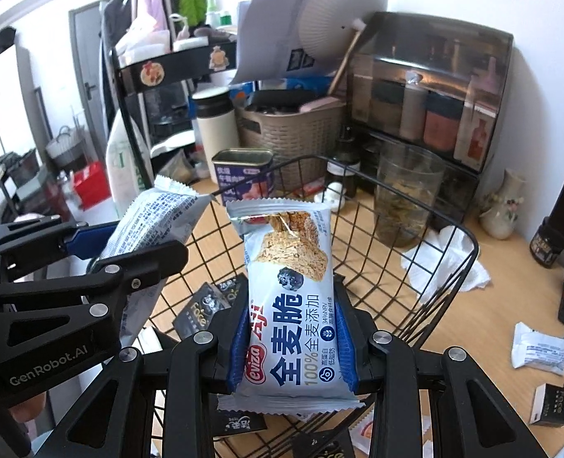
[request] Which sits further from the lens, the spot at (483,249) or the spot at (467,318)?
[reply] spot at (483,249)
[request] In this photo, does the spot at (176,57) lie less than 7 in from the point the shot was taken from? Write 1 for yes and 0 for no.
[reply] 0
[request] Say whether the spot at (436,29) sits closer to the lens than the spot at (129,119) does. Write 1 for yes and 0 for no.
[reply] 1
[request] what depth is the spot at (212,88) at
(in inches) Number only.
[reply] 15.2
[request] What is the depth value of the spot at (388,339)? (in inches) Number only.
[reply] 3.0
